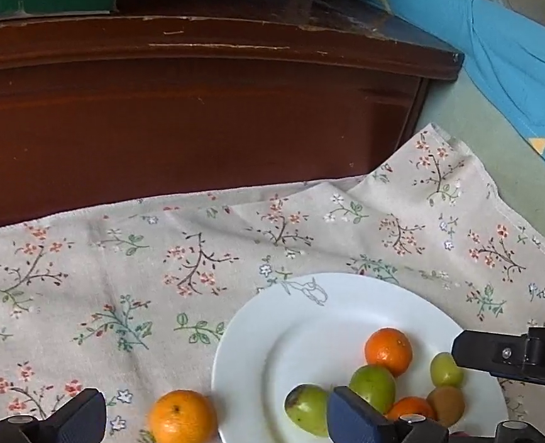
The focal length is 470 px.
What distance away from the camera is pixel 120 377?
0.827 ft

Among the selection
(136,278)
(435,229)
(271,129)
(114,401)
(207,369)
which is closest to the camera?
(114,401)

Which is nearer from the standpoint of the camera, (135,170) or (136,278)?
(136,278)

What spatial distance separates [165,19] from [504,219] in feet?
0.962

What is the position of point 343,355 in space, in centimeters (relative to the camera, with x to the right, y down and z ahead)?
(4.8, 8.8, 30.0)

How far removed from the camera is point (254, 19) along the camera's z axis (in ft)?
1.001

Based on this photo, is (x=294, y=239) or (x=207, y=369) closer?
(x=207, y=369)

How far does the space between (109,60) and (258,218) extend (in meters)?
0.182

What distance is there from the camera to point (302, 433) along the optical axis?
0.812 feet

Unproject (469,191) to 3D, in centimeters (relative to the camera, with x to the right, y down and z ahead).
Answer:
(17.8, -3.0, 39.7)

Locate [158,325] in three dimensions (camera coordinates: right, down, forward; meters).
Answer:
(-0.073, 0.066, 0.291)

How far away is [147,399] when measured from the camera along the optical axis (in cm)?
24.6

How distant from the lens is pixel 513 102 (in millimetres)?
353

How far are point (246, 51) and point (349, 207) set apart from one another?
0.177 m

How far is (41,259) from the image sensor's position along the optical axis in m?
0.305

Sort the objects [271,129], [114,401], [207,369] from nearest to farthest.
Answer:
[114,401], [207,369], [271,129]

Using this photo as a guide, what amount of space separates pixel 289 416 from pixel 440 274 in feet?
0.704

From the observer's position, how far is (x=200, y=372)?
10.66 inches

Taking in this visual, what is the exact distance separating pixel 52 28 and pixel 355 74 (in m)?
0.241

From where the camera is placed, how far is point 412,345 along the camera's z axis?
0.319 m

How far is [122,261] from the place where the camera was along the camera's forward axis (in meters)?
0.320

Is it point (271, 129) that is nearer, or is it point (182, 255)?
point (182, 255)

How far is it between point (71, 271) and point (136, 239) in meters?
0.054
